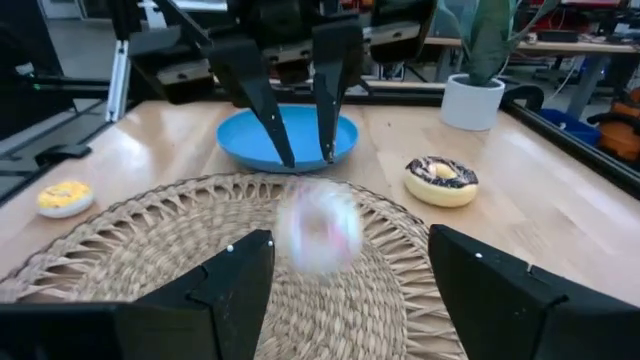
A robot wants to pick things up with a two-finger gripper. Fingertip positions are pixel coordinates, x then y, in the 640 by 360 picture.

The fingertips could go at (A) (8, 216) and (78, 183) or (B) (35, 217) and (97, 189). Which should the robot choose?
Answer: B

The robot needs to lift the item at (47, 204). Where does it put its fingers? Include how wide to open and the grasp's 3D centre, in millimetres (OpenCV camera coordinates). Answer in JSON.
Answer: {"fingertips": [[24, 213], [105, 190]], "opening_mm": 67, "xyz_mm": [-258, 16, 326]}

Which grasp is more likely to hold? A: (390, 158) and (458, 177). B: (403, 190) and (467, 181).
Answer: B

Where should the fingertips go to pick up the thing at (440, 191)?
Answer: [[399, 177], [478, 197]]

